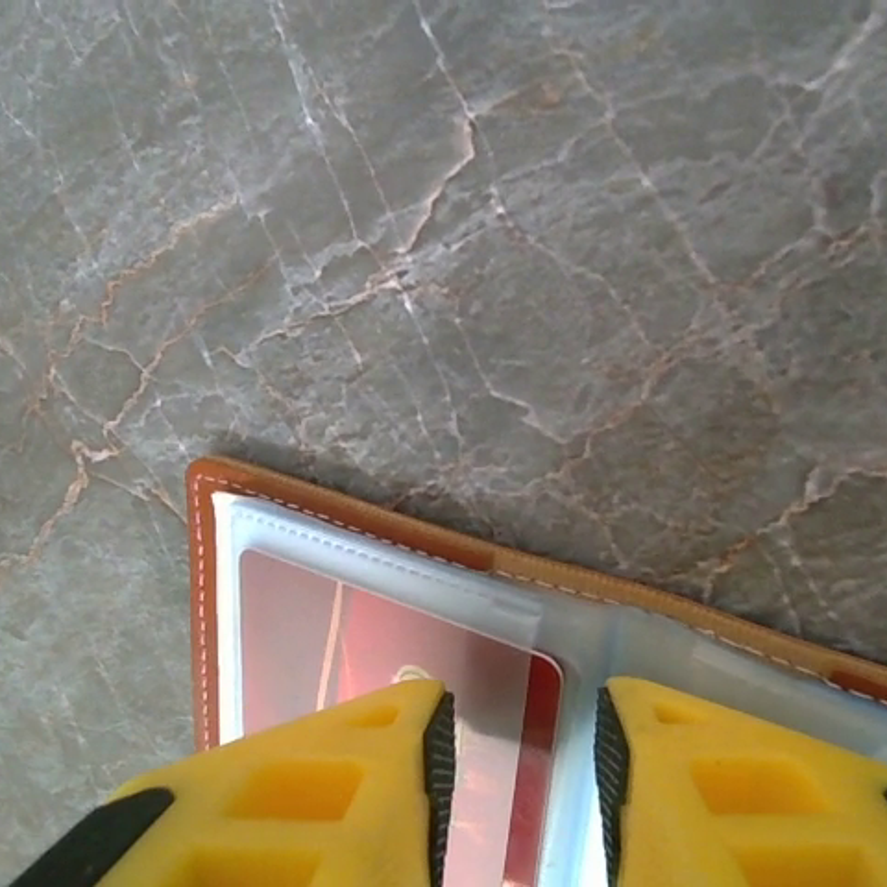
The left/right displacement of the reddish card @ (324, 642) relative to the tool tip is 3.1 cm left.
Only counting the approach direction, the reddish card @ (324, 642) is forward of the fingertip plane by 1.7 cm.
